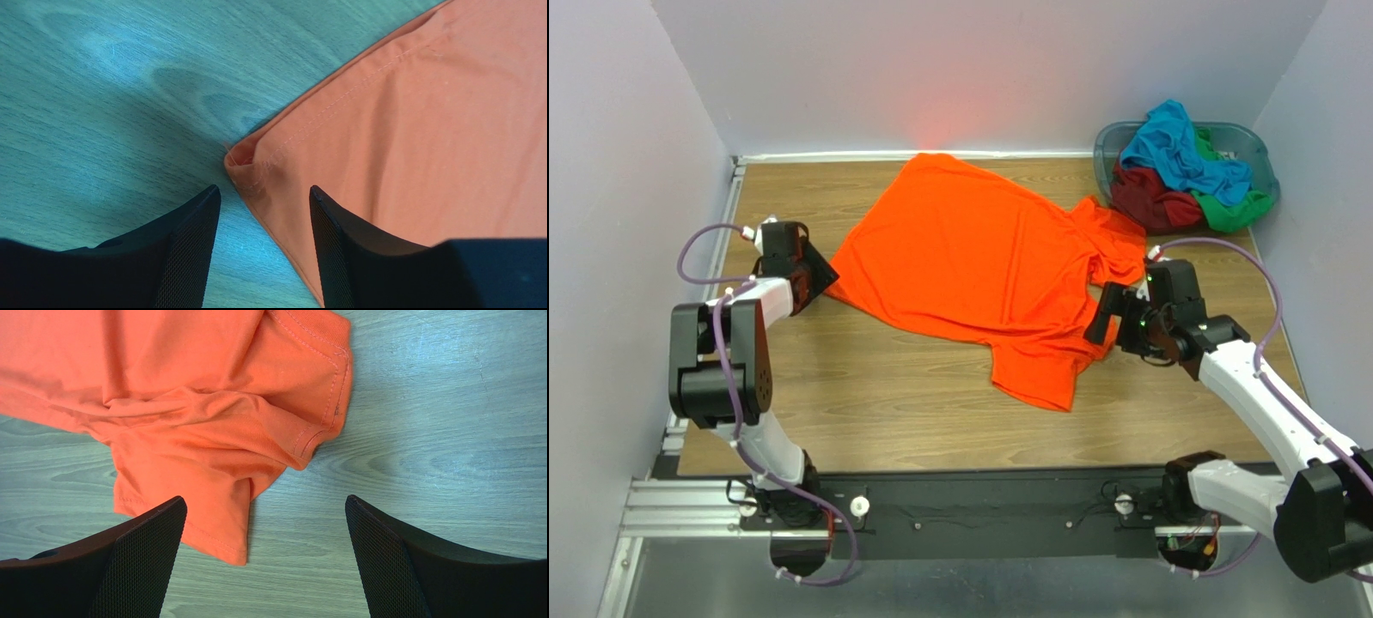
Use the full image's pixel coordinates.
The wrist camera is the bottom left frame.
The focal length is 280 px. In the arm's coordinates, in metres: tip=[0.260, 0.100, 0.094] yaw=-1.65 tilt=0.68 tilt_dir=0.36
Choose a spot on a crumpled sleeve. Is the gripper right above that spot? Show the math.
Crumpled sleeve: pixel (307, 406)
Going straight down, the gripper lands at: (299, 468)
Error right in the image ~ 0.005 m
Error up in the image ~ 0.048 m
Image right, in the arm's axes = (cos(yaw), sin(yaw)) = (cos(-1.65), sin(-1.65)) = (-0.079, -0.997)
Image up, in the arm's axes = (-sin(yaw), cos(yaw)) = (0.997, -0.079)
Move = error right * image right + error up * image up = 0.005 * (-0.079, -0.997) + 0.048 * (0.997, -0.079) = (0.047, -0.009) m
Target = tip + move = (0.260, 0.100) + (0.047, -0.009) = (0.307, 0.091) m
Distance to move = sqrt(0.047**2 + (-0.009)**2) = 0.048 m
Lined up (within 0.02 m)? 0.048 >= 0.02, so no
